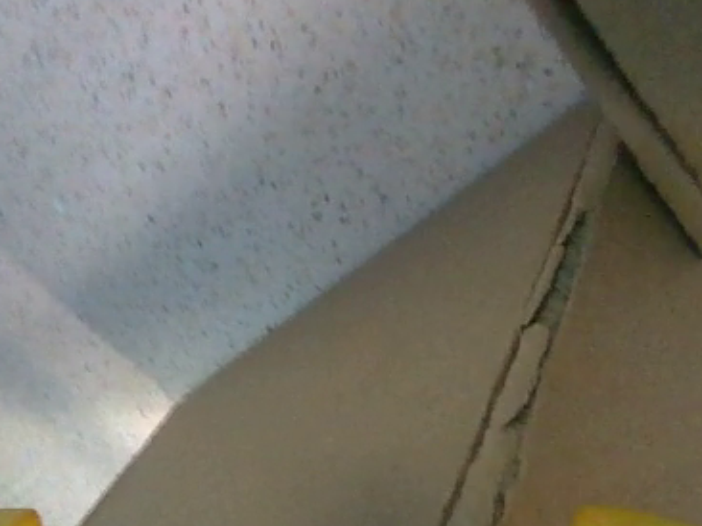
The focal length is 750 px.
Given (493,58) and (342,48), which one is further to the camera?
(342,48)

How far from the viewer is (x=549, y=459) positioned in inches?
4.38

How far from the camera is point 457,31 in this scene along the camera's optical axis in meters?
0.214

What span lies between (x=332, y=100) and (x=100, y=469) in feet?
1.212

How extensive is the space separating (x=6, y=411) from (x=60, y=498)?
3.34 inches

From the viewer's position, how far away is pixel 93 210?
36.0cm

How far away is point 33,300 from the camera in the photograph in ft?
1.462

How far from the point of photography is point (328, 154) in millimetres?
261

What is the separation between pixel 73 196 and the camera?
1.197 ft

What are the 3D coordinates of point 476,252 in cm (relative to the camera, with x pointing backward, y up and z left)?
(-18.5, 0.3, -3.0)

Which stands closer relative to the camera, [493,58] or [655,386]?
[655,386]

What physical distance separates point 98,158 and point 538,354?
0.267m

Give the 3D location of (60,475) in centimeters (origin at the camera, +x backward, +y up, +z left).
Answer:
(-56.1, -16.4, 22.4)

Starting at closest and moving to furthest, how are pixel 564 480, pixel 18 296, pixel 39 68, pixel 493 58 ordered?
pixel 564 480, pixel 493 58, pixel 39 68, pixel 18 296

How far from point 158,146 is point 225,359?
0.358ft

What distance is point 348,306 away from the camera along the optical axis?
24.9 cm

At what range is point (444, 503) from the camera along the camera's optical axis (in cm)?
10.8
